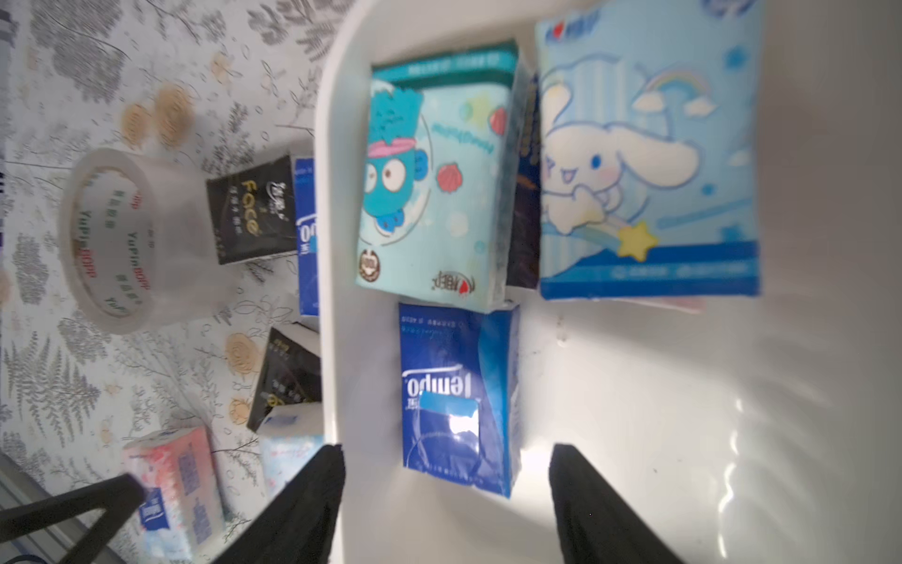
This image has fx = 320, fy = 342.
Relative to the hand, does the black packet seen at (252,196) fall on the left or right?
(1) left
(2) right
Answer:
(1)
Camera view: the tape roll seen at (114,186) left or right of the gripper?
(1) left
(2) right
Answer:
(1)
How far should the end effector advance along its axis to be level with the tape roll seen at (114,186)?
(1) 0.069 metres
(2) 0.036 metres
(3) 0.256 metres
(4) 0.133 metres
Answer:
(4)
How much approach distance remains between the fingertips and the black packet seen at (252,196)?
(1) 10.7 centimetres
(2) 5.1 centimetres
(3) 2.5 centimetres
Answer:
(1)
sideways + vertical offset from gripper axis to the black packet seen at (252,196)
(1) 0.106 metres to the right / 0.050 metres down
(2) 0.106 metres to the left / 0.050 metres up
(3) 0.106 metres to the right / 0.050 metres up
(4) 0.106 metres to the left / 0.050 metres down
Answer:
(2)
